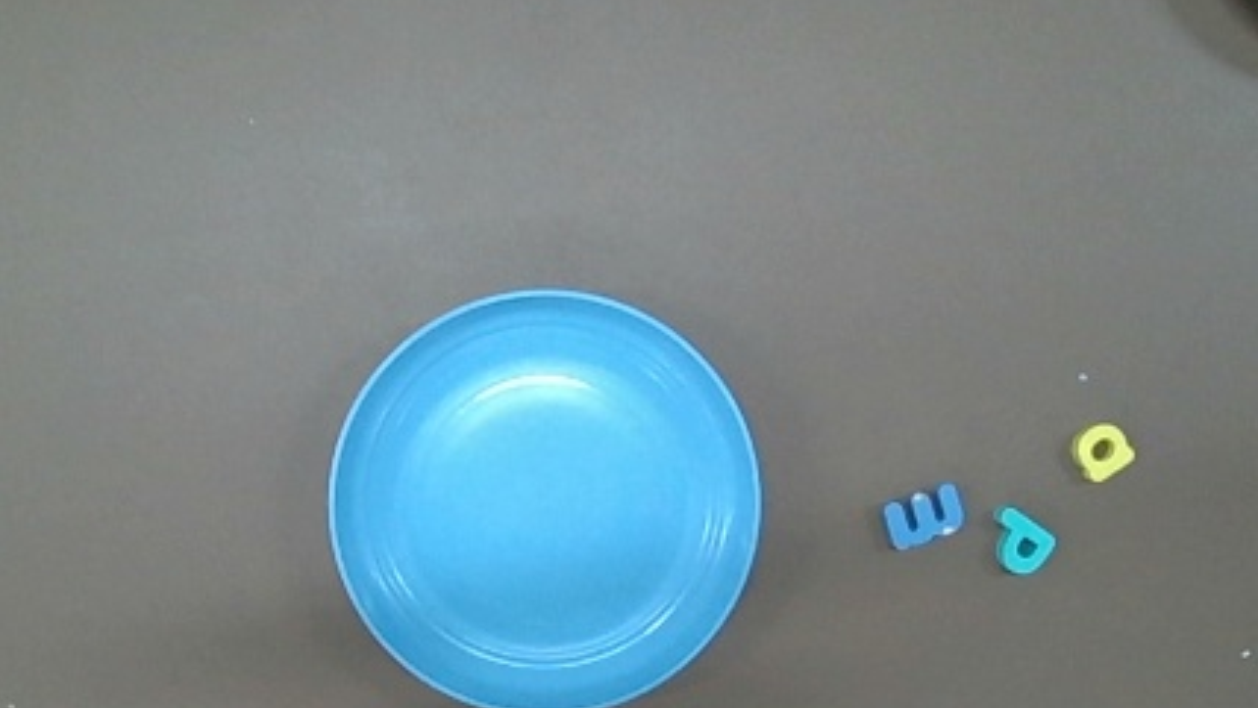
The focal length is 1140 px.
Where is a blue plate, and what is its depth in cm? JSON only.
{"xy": [548, 506], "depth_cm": 54.0}
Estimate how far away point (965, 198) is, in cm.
53.5
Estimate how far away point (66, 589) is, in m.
0.547
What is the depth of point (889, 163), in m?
0.532
